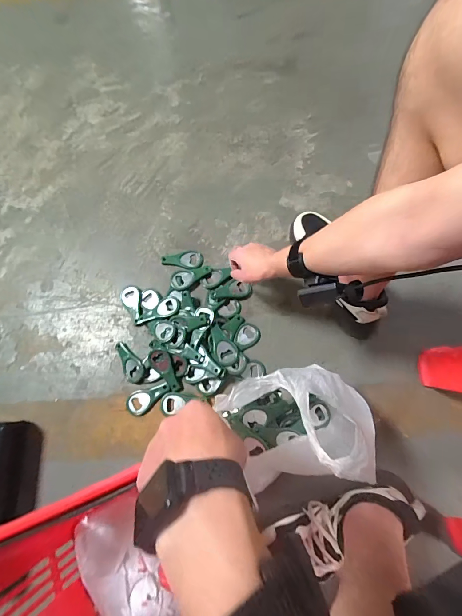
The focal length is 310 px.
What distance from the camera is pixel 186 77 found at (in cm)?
89.4

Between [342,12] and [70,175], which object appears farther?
[342,12]

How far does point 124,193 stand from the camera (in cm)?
78.5

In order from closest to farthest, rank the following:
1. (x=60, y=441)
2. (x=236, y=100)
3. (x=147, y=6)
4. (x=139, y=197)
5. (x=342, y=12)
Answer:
(x=60, y=441) < (x=139, y=197) < (x=236, y=100) < (x=147, y=6) < (x=342, y=12)

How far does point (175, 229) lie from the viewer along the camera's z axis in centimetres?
74.3

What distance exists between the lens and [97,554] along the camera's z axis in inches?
19.24

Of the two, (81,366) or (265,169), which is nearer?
(81,366)

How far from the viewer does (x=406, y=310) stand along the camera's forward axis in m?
0.680

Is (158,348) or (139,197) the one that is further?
(139,197)

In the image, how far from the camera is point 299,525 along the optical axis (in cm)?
50.2

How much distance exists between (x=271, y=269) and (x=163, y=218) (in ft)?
1.257

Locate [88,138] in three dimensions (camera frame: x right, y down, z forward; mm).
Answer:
(-386, -459, 842)

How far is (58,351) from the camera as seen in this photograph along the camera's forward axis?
665 mm

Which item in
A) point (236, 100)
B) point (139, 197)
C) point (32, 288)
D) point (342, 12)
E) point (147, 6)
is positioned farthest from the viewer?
point (342, 12)

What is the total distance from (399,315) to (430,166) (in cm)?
45.6

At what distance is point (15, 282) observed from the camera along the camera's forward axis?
2.340 feet

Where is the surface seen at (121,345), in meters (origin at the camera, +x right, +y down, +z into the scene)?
(-0.232, 0.079, 0.655)

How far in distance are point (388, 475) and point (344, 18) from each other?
148.6cm

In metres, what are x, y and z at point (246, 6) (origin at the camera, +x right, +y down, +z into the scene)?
(0.050, -0.982, 1.010)

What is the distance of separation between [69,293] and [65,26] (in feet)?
3.251

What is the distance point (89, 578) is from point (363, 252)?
614 mm

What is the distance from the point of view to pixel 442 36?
224 mm

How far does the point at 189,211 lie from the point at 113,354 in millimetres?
374
